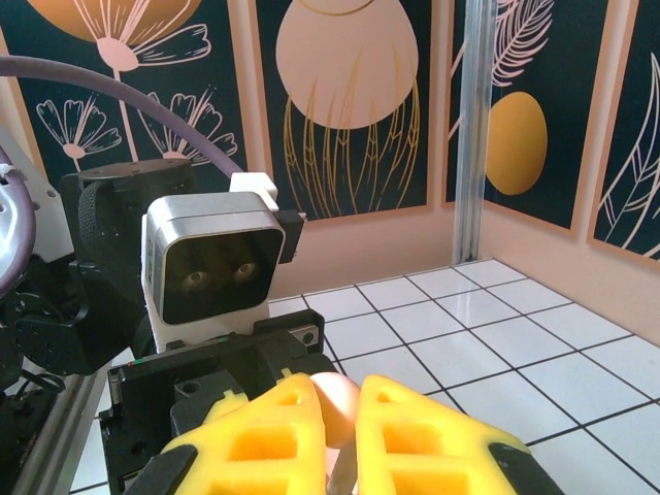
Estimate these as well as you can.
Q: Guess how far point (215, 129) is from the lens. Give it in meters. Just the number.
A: 0.670
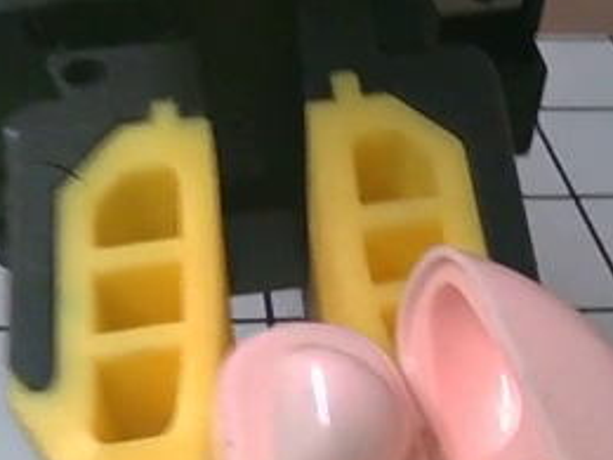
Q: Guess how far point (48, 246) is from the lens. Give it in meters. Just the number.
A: 0.113
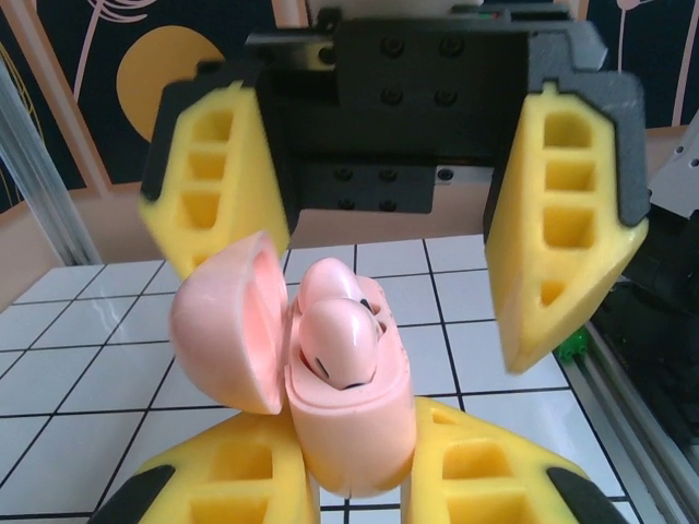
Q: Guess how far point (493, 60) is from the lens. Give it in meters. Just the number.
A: 0.119
